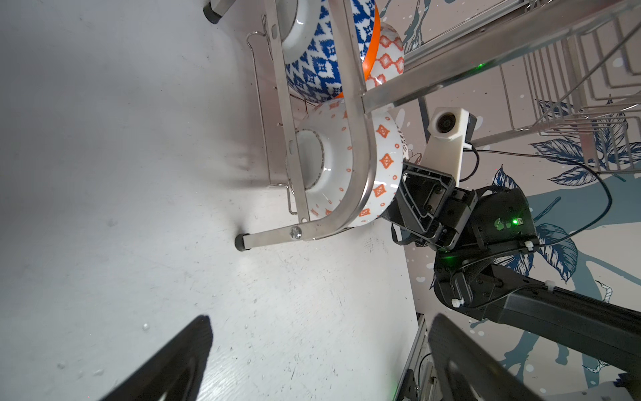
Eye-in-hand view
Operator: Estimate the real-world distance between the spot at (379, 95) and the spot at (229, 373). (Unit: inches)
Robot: Straight line: 9.3 in.
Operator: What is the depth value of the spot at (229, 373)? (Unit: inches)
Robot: Roughly 7.7 in.
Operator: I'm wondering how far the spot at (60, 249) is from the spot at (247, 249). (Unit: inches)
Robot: Just about 4.8 in.
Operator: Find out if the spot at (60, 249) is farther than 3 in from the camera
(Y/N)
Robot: Y
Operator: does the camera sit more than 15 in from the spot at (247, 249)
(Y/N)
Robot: N
